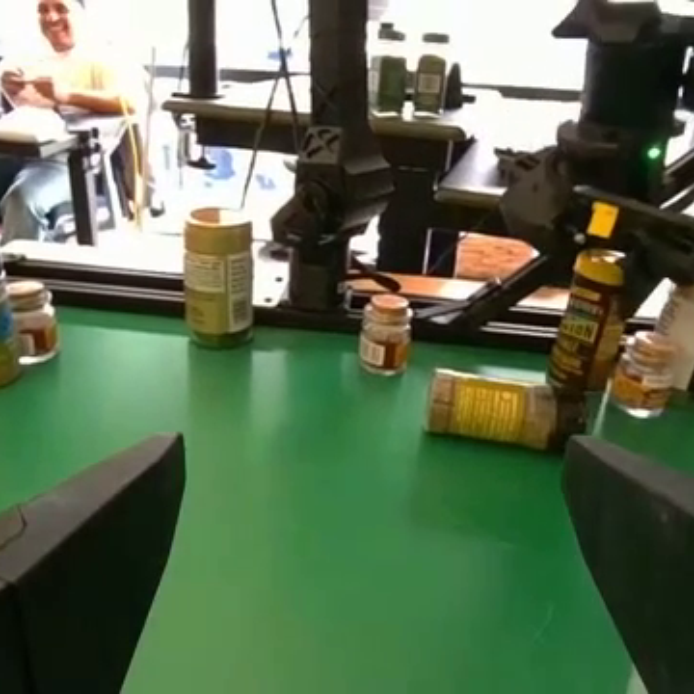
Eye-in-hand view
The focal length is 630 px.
Operator: From the viewpoint of someone standing in front of the camera but facing away from the lens, on which side, left or right, does the yellow-lidded spice jar seen at x=218, y=228 sit relative to the small spice jar seen at x=33, y=309?
(A) right
(B) left
Robot: A
Operator: Reading across the image the way English is read, which one comes earlier, the small spice jar seen at x=33, y=309 or the yellow-lidded spice jar seen at x=218, y=228?
(A) the yellow-lidded spice jar
(B) the small spice jar
Robot: B
